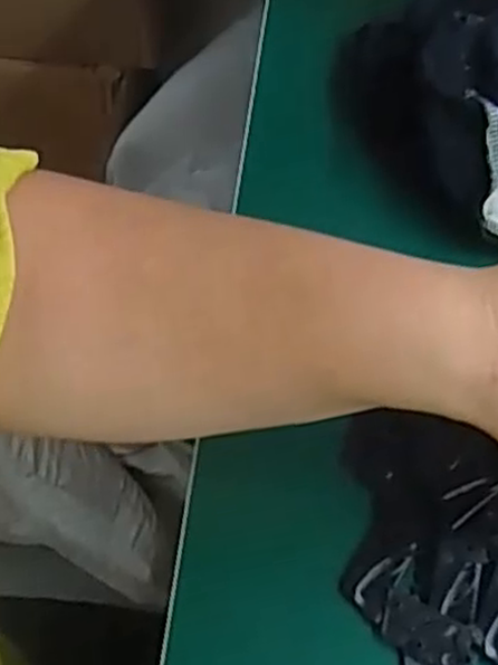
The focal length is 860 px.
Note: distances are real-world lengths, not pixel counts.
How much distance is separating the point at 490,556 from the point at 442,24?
0.779 feet

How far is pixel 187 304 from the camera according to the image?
11.10 inches

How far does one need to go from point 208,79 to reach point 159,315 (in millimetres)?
642

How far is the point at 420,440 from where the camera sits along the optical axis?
0.342 m

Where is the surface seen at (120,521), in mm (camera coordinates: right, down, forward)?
(-137, 197, 944)

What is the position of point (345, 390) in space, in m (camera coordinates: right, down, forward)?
(0.031, 0.018, 0.275)

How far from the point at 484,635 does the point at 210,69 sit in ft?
2.267

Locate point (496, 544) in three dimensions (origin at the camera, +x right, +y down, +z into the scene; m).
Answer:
(0.090, 0.076, 0.322)

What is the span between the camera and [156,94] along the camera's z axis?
0.897 m

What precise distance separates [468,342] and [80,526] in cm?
75.7

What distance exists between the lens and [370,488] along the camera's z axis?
0.338 meters

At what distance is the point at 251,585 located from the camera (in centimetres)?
32.3

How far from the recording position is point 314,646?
316 millimetres

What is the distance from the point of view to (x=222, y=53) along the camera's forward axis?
2.867ft

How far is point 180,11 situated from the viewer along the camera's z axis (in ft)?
3.532

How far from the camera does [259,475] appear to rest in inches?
13.33
